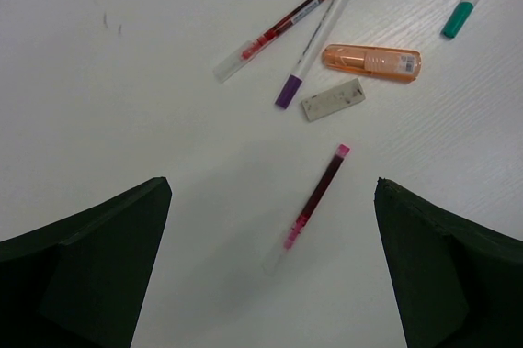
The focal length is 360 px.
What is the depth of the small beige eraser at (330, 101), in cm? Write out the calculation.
True size ≈ 5.5 cm
Endpoints: (304, 111), (362, 89)
Size in pixels = sqrt((362 - 304)^2 + (111 - 89)^2) = 62 px
Distance = focal length * true size / size in pixels = 360 * 5.5 / 62 = 31.9 cm
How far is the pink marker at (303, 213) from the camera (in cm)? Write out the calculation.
True size ≈ 14.3 cm
Endpoints: (266, 272), (347, 147)
Size in pixels = sqrt((347 - 266)^2 + (272 - 147)^2) = 149 px
Distance = focal length * true size / size in pixels = 360 * 14.3 / 149 = 34.6 cm
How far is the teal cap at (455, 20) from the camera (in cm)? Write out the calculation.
True size ≈ 3.3 cm
Endpoints: (446, 36), (468, 2)
Size in pixels = sqrt((468 - 446)^2 + (36 - 2)^2) = 40 px
Distance = focal length * true size / size in pixels = 360 * 3.3 / 40 = 29.7 cm
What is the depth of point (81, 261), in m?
0.087
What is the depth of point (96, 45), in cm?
34.4
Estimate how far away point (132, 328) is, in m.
0.116
